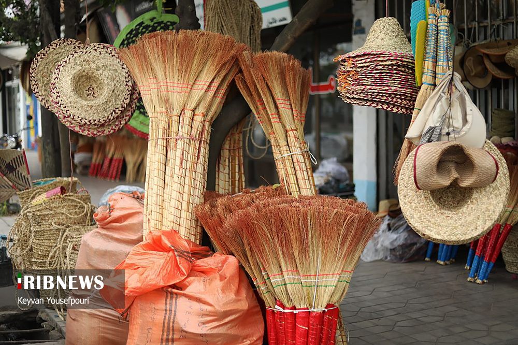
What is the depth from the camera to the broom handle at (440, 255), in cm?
521.1
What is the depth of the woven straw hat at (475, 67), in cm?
505.9
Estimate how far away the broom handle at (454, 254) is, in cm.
520.7
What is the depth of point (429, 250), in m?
5.324
